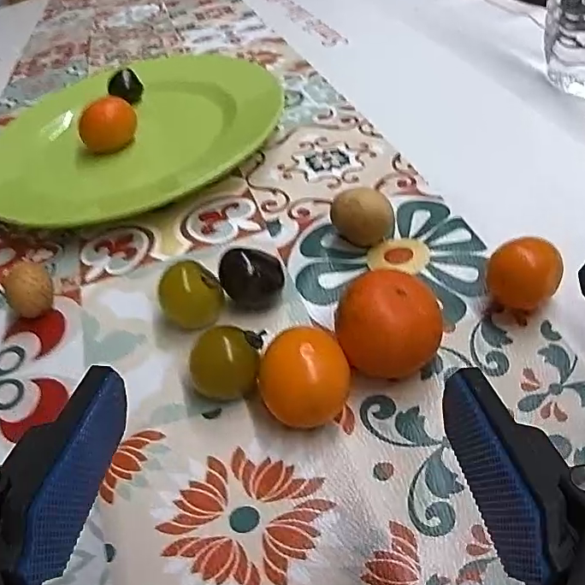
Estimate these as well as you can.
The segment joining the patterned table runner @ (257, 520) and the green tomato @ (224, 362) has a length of 5.7 cm.
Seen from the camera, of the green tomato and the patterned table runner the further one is the green tomato.
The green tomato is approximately 2.5 cm in width.
